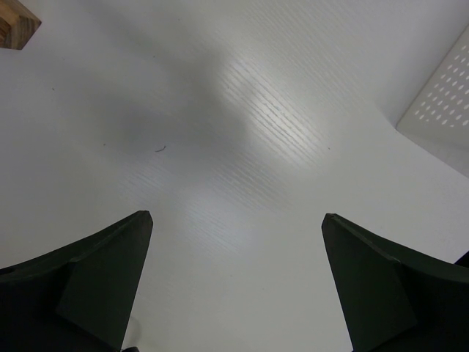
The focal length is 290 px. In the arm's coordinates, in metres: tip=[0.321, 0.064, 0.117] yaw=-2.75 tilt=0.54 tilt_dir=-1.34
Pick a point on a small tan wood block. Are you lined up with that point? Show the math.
Small tan wood block: pixel (20, 23)
Spot straight below the gripper: (221, 157)
Gap right in the picture ≈ -0.143 m
Gap up in the picture ≈ 0.109 m
Picture right, in the arm's axes = (cos(yaw), sin(yaw)) = (cos(-2.75), sin(-2.75)) = (-0.924, -0.382)
Picture up, in the arm's axes = (-sin(yaw), cos(yaw)) = (0.382, -0.924)
Move = gap right · picture right + gap up · picture up = -0.143 · (-0.924, -0.382) + 0.109 · (0.382, -0.924) = (0.174, -0.046) m
Goal = tip + move = (0.321, 0.064) + (0.174, -0.046) = (0.495, 0.018) m
Length of the move = √(0.174² + (-0.046)²) = 0.180 m
Lined up (within 0.02 m)? 0.180 ≥ 0.02, so no
